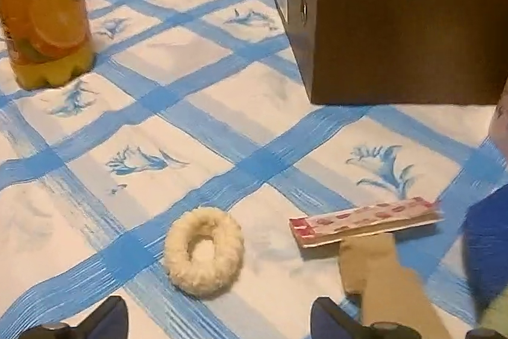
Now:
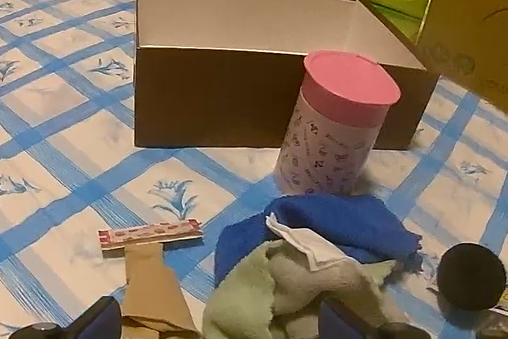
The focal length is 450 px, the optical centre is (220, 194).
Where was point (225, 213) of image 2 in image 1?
[453, 189]
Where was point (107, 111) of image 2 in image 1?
[262, 64]
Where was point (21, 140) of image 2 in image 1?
[150, 102]
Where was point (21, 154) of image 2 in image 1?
[153, 118]
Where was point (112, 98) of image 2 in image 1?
[264, 49]
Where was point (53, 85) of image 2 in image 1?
[182, 39]
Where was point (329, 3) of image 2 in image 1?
out of view
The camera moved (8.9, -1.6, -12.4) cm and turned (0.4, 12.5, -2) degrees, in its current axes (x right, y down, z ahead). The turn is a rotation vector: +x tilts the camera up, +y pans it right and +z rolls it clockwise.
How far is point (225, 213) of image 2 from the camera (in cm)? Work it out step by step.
Same point in image 1: (453, 189)
Lens distortion: too large to triangulate
Estimated depth ≈ 42.4 cm
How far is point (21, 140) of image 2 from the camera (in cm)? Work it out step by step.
Same point in image 1: (150, 102)
Lens distortion: too large to triangulate
Estimated depth ≈ 46.1 cm
